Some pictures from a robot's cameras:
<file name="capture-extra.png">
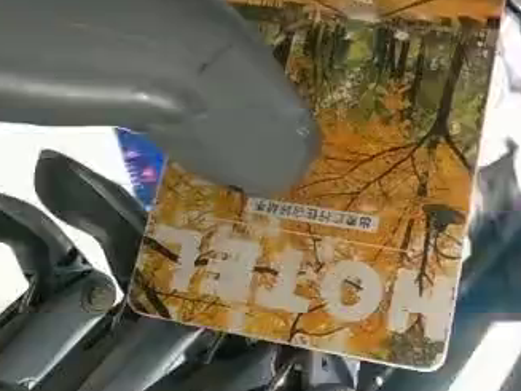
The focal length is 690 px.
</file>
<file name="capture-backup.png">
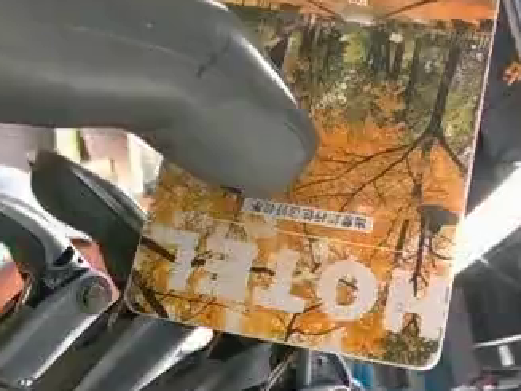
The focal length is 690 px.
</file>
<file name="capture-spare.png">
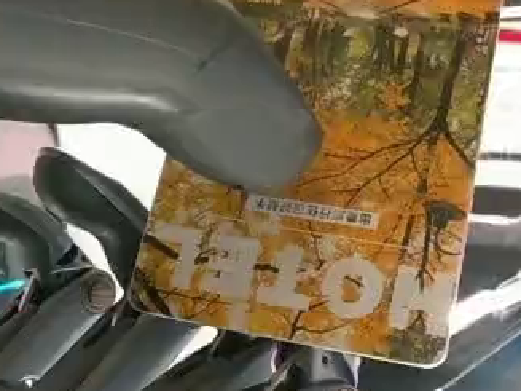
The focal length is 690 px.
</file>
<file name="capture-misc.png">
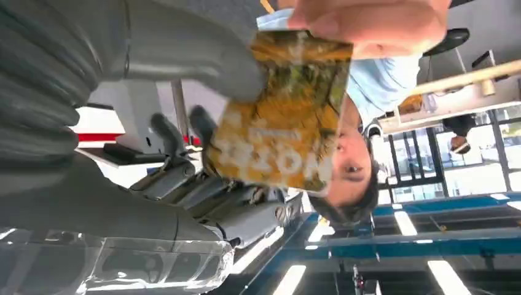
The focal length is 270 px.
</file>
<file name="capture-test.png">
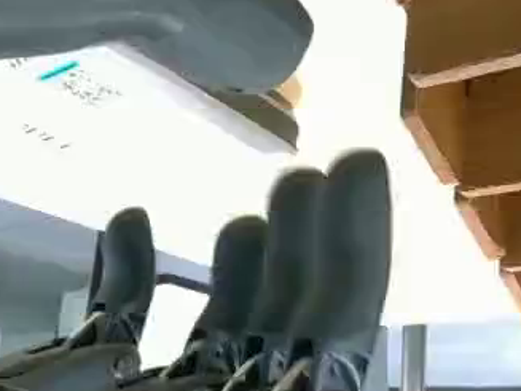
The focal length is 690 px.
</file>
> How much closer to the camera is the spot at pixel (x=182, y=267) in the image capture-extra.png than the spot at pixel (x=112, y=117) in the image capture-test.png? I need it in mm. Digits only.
153
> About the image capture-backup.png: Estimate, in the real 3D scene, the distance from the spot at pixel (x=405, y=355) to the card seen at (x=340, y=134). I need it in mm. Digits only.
39
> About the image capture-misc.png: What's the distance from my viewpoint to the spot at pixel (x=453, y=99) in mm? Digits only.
2343
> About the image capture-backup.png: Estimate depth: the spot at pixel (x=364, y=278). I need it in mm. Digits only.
116
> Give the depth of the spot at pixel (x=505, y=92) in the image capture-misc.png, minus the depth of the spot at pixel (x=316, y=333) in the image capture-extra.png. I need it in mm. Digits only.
2058
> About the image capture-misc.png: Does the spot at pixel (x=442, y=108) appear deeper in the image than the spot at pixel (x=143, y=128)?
Yes
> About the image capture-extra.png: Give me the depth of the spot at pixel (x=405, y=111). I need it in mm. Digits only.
121
